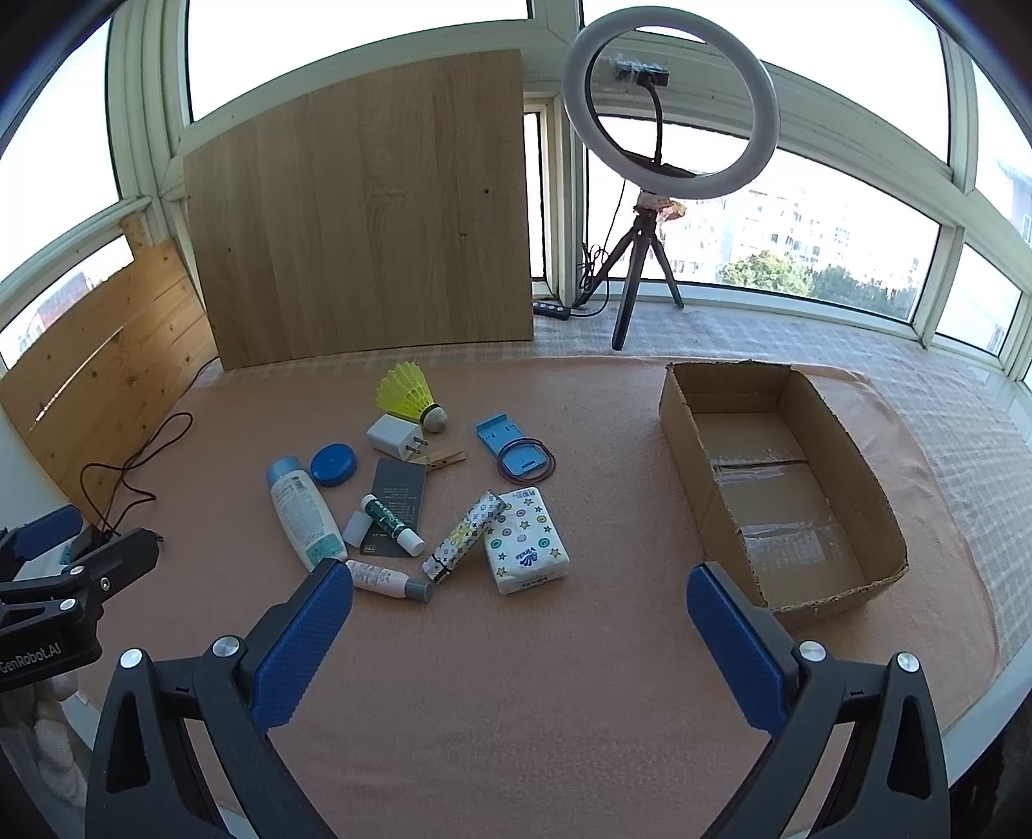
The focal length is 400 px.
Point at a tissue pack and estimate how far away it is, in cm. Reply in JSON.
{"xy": [526, 541], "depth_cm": 28.2}
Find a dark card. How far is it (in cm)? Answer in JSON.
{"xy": [397, 497], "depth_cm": 34.2}
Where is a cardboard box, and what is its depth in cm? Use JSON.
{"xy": [684, 465], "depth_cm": 33.1}
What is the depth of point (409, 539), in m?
0.302
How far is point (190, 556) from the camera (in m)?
0.302
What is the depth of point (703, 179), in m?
0.346
